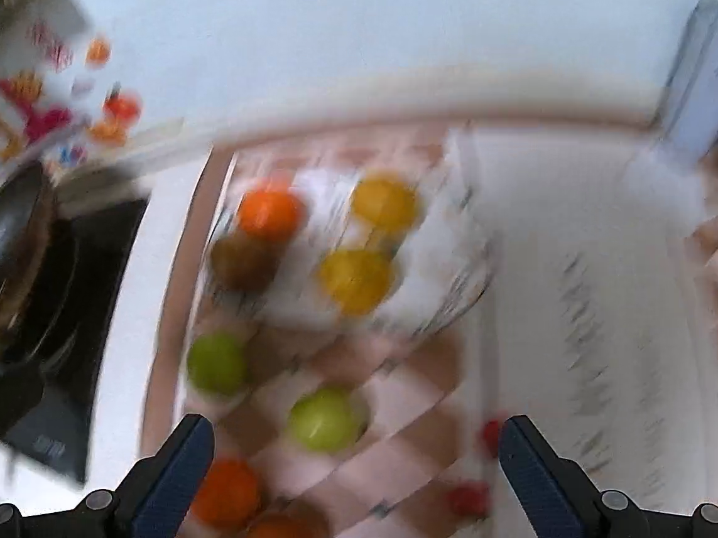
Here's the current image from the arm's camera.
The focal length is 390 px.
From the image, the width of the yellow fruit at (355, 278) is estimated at 52 millimeters.
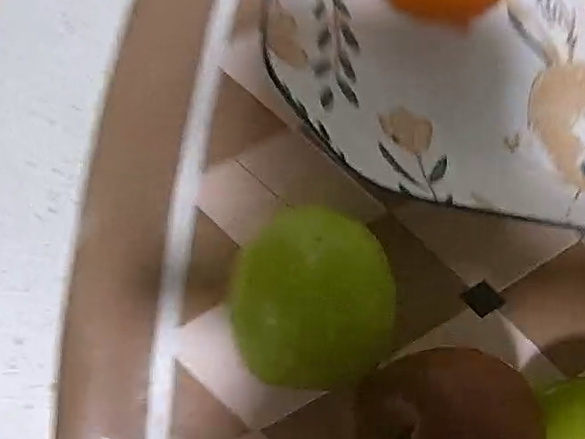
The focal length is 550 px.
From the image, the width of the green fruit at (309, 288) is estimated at 52 millimeters.
